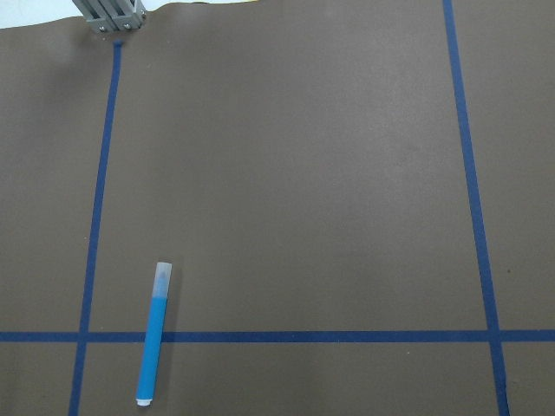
- Give me the depth of point column 127, row 177. Use cm. A rough figure will do.
- Around 45 cm
- I'd like the distance from the camera to point column 395, row 344. Use cm. A rough figure will do.
- Around 37 cm
- please estimate depth for point column 177, row 58
Use cm. A rough figure will do.
- Around 49 cm
- What's the z-distance of point column 286, row 165 from the camera? Use cm. A rough figure will do.
- Around 43 cm
